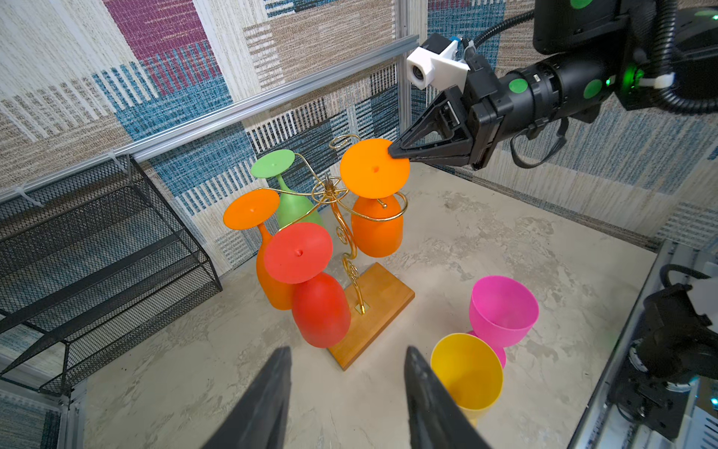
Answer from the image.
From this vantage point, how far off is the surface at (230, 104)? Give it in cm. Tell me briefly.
The scene depth at the surface at (230, 104) is 54.3cm.

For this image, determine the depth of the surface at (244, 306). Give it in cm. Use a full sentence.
The estimated depth of the surface at (244, 306) from the camera is 64.4cm.

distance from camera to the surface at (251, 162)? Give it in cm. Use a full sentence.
The distance from the camera to the surface at (251, 162) is 68.1cm.

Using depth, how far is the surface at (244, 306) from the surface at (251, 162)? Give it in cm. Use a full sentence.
The surface at (251, 162) lies at a distance from the surface at (244, 306) of about 35.2cm.

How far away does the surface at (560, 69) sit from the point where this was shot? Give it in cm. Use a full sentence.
Seen from the camera, the surface at (560, 69) lies at a depth of 22.7cm.

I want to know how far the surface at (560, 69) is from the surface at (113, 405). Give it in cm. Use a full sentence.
The vector from the surface at (560, 69) to the surface at (113, 405) has a length of 89.1cm.

